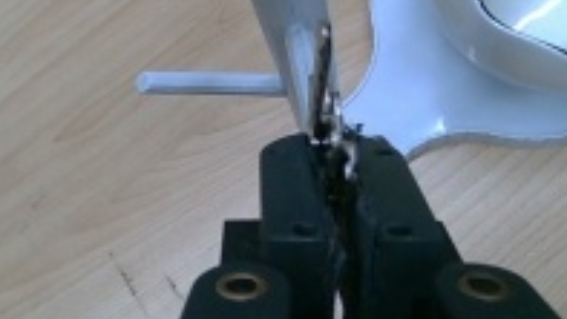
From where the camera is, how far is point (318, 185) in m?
0.10

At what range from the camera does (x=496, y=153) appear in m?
0.34

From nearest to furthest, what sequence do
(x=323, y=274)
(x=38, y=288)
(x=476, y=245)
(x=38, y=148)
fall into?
1. (x=323, y=274)
2. (x=476, y=245)
3. (x=38, y=288)
4. (x=38, y=148)

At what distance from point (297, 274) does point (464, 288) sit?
21mm

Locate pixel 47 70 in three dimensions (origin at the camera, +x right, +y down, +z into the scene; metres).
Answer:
(-0.150, -0.057, 0.391)

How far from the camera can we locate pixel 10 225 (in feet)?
1.20

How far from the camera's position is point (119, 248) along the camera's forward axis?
355 millimetres

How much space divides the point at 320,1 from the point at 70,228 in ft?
0.85

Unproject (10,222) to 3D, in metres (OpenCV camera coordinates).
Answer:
(-0.164, 0.038, 0.368)

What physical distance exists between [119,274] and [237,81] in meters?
0.18

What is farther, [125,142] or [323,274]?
[125,142]

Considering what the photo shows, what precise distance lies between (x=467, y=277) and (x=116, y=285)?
30.2 cm

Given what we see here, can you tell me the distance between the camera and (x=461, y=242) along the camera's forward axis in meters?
0.33

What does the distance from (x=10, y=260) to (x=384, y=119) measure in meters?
0.23

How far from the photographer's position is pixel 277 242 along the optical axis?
0.266ft

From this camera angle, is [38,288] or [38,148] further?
[38,148]

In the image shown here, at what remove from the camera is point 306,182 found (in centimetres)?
9.6

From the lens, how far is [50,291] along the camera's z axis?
0.35 meters

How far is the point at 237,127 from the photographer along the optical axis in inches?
14.41

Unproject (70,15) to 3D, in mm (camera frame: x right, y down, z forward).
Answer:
(-139, -94, 400)

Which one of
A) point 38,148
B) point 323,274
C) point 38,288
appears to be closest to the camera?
point 323,274

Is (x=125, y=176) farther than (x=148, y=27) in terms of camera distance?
No

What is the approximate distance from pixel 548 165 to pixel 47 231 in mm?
284
